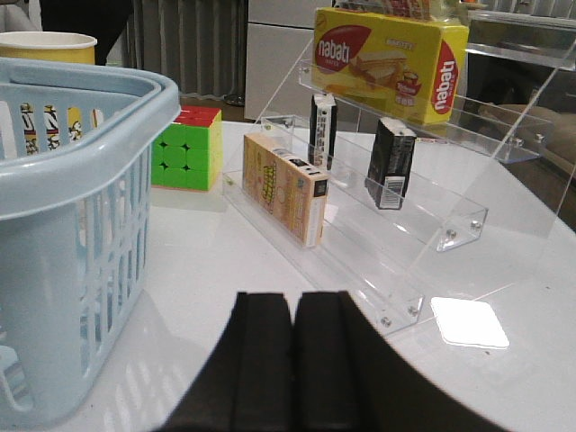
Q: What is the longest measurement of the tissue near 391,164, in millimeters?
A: 81
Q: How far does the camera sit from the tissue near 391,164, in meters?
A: 0.397
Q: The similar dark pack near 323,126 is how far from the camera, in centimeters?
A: 47.6
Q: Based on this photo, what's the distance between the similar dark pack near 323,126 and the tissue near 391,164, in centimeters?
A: 10.8
